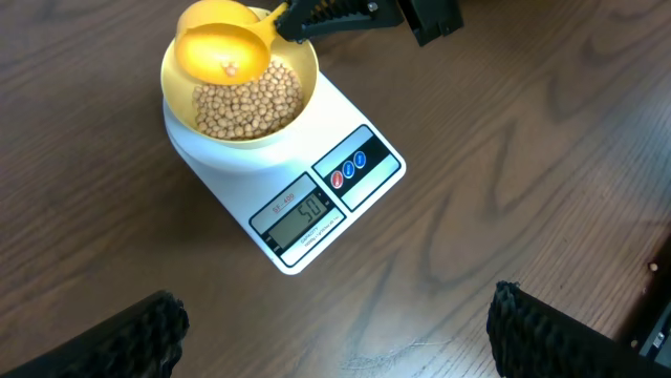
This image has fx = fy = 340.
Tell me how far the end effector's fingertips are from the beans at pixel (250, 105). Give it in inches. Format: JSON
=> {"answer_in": 9.0}
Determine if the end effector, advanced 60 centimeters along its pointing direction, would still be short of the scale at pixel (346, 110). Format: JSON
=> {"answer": false}
